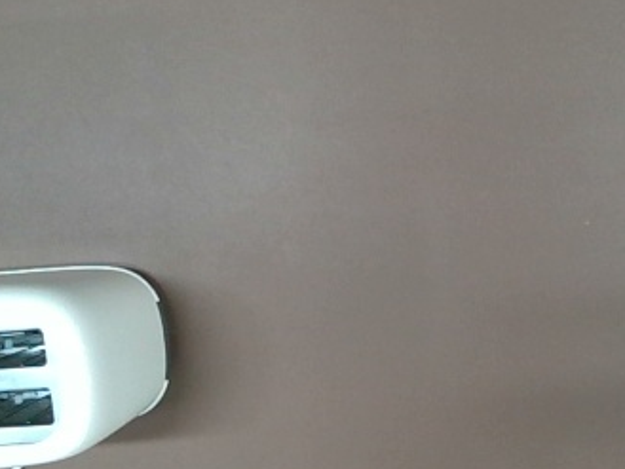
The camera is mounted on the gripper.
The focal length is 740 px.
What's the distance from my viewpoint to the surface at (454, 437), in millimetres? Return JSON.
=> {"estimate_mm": 640}
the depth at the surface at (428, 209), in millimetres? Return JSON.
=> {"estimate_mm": 640}
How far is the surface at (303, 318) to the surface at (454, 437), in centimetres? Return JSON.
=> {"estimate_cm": 17.4}
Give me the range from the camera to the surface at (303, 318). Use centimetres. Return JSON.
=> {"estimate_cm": 65.6}
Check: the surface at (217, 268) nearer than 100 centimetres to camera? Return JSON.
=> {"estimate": true}
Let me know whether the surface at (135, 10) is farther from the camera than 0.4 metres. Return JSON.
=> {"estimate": true}
